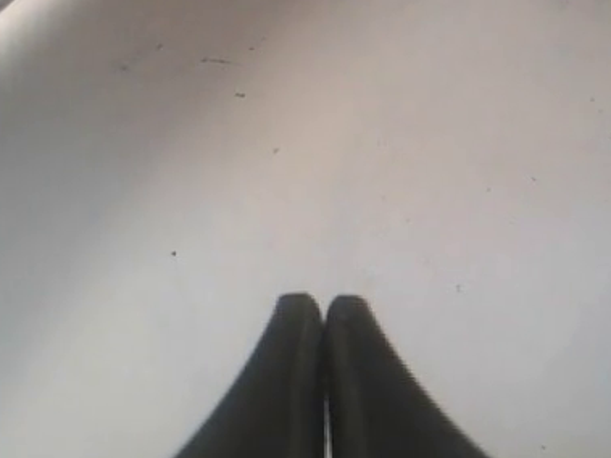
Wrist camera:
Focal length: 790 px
Relative to the camera, pixel (x=216, y=212) sits at a depth of three hundred nineteen millimetres.
The real-world distance between pixel (x=561, y=49) and pixel (x=105, y=237) is approximately two hundred seventeen millimetres.
From the look of it, pixel (x=126, y=199) is three hundred twenty-five millimetres from the camera.
The distance separating pixel (x=126, y=199) and pixel (x=216, y=212) is roughly thirty-eight millimetres.
Relative to the camera, pixel (x=429, y=105) sits at a depth of three hundred forty-three millimetres.
The distance between the lens and pixel (x=561, y=49) is three hundred fifty-six millimetres.
